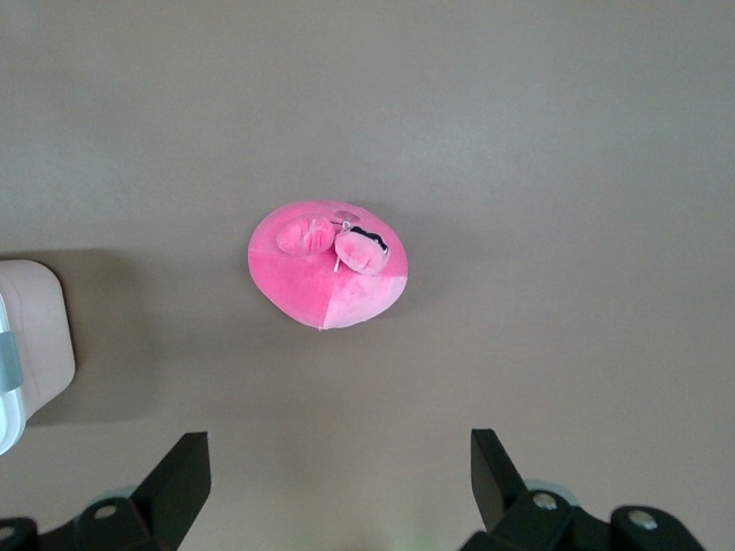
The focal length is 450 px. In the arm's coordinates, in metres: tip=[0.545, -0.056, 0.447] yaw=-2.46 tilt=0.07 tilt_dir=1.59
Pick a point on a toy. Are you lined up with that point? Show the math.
Toy: pixel (327, 261)
Where the gripper would land: (368, 285)
Gap right in the picture: about -0.041 m
Gap up in the picture: about 0.027 m
Picture right, in the arm's axes = (cos(yaw), sin(yaw)) = (cos(-2.46), sin(-2.46)) = (-0.777, -0.630)
Picture up, in the arm's axes = (-sin(yaw), cos(yaw)) = (0.630, -0.777)
Move = gap right * picture right + gap up * picture up = -0.041 * (-0.777, -0.630) + 0.027 * (0.630, -0.777) = (0.049, 0.005) m
Goal = tip + move = (0.545, -0.056) + (0.049, 0.005) = (0.594, -0.051) m
Distance to move = sqrt(0.049^2 + 0.005^2) = 0.049 m
Lined up (within 0.02 m)? 0.049 >= 0.02, so no
